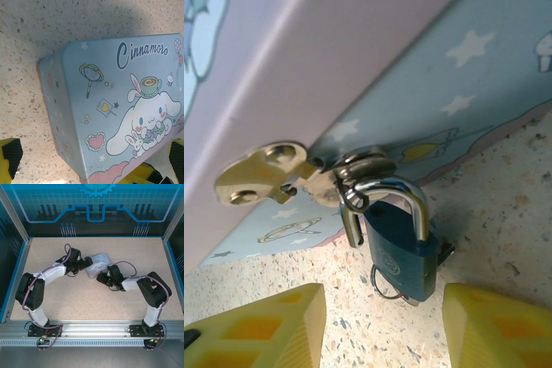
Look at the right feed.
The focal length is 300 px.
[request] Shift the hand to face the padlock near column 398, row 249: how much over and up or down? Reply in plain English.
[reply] For the TCP to aim directly at the padlock near column 398, row 249, the required in-plane correction is 3 mm right and 23 mm up.
